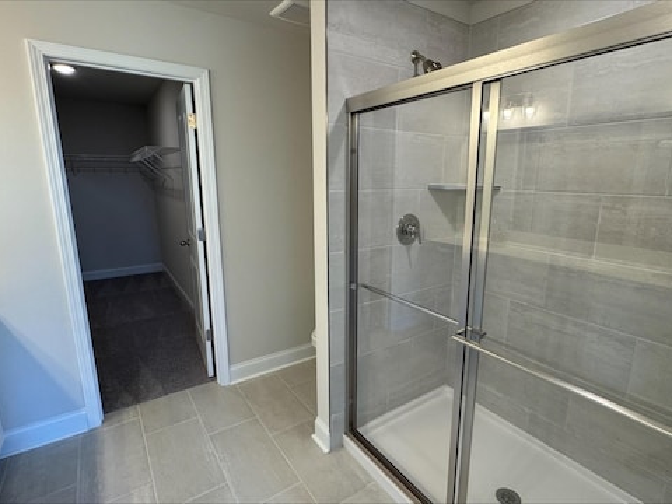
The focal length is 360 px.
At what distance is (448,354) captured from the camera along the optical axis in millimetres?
2006

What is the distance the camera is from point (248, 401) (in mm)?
2379

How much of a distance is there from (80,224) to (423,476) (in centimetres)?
521

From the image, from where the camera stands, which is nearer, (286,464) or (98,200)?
(286,464)

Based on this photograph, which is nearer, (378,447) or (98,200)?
(378,447)

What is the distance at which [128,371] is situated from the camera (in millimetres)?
2721

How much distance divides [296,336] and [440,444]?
1319 mm

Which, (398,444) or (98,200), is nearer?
(398,444)

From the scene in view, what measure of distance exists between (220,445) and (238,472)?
0.78 feet

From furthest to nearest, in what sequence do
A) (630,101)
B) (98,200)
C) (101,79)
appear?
(98,200)
(101,79)
(630,101)

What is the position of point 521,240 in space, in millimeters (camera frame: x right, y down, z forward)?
(995, -63, 1850)

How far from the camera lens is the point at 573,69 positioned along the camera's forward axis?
1.59 m

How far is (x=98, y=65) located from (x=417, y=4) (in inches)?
64.0

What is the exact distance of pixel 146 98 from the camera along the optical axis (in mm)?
4607

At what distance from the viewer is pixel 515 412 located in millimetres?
2021

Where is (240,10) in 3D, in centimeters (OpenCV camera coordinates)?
(-53, -135, 202)

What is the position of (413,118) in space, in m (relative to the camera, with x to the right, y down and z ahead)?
(0.39, -0.66, 1.73)

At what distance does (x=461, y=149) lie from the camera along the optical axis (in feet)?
5.77

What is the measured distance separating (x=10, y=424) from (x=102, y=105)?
14.0ft

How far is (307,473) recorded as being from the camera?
179 cm

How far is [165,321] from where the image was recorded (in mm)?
3624

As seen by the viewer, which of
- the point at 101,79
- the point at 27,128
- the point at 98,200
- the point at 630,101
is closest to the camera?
the point at 630,101

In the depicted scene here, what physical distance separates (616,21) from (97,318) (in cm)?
436
